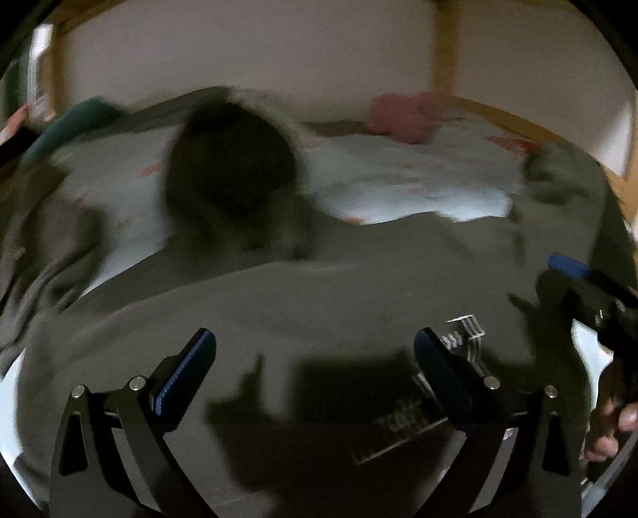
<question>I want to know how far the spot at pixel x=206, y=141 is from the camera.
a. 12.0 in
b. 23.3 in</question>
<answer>a</answer>
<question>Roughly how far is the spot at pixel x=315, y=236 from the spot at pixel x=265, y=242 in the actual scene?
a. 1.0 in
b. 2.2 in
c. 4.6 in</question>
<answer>b</answer>
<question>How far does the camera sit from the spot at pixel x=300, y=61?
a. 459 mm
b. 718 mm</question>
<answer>b</answer>
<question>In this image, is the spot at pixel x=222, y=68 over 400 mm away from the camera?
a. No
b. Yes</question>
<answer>b</answer>
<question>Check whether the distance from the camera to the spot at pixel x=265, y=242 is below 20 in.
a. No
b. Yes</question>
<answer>b</answer>
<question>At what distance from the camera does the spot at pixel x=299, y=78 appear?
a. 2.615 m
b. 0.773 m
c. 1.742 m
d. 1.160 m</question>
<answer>b</answer>
